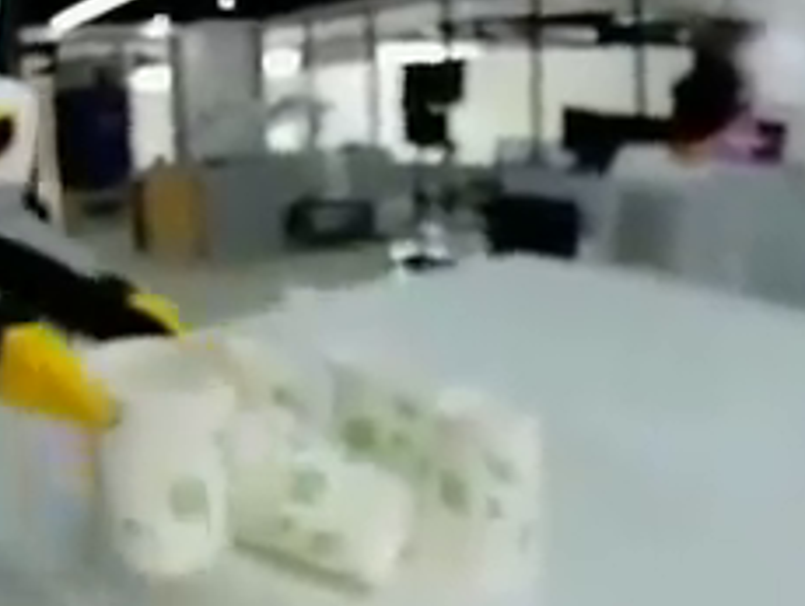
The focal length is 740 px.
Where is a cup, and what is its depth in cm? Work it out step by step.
Pixel: (166, 474)
Endpoints: (98, 462), (224, 458)
Span in pixels = sqrt((224 - 98)**2 + (462 - 458)**2) = 126 px
Actual span ~ 4.9 cm
Distance from the camera = focal length * actual span / span in pixels = 740 * 4.9 / 126 = 28.8 cm
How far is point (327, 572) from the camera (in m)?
0.36
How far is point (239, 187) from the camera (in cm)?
507.3
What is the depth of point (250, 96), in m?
5.28
